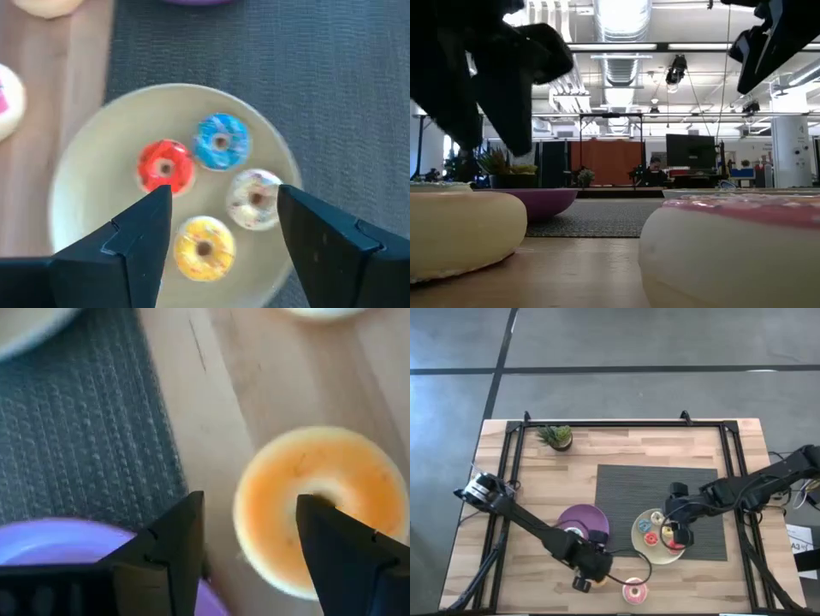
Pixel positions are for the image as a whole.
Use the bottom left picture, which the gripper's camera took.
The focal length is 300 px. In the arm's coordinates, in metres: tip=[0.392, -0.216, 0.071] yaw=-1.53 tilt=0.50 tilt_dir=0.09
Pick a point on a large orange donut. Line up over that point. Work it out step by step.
Large orange donut: at (364, 482)
Where the gripper would land: (250, 504)
Error right in the picture ≈ 0.054 m
Error up in the picture ≈ 0.010 m
Picture right, in the arm's axes = (cos(yaw), sin(yaw)) = (cos(-1.53), sin(-1.53)) = (0.041, -0.999)
Picture up, in the arm's axes = (-sin(yaw), cos(yaw)) = (0.999, 0.041)
Move = error right × picture right + error up × picture up = 0.054 × (0.041, -0.999) + 0.010 × (0.999, 0.041) = (0.012, -0.054) m
Goal = tip + move = (0.392, -0.216) + (0.012, -0.054) = (0.404, -0.270) m
Distance to move = √(0.012² + (-0.054)²) = 0.055 m
Lined up before the move (within 0.02 m)? 0.055 ≥ 0.02, so no
